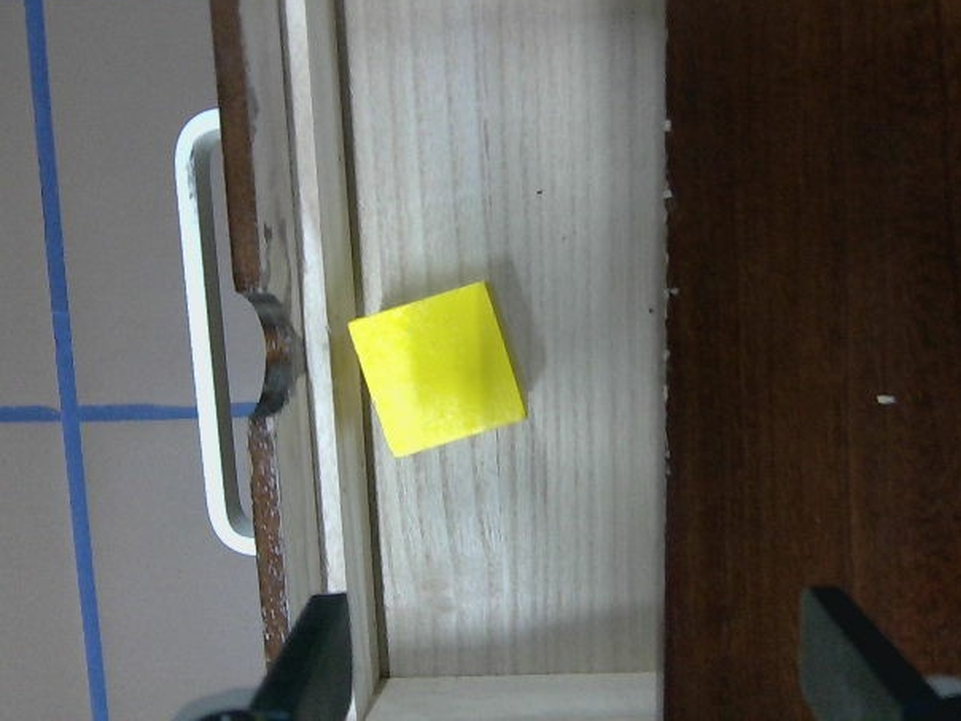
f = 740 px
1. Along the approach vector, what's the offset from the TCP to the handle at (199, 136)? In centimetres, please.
11.4 centimetres more.
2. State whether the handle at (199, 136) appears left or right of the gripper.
Left!
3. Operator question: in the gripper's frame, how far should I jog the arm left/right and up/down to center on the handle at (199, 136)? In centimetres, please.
Move 12.4 centimetres to the left and 11.8 centimetres up.
